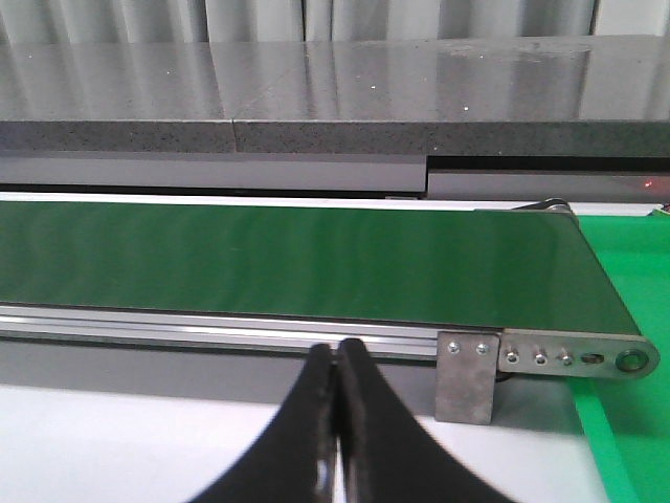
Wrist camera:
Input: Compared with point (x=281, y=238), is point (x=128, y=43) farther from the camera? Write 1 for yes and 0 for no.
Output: 1
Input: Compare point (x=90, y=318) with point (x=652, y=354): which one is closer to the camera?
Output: Point (x=652, y=354)
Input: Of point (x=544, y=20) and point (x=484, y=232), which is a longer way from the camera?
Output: Point (x=544, y=20)
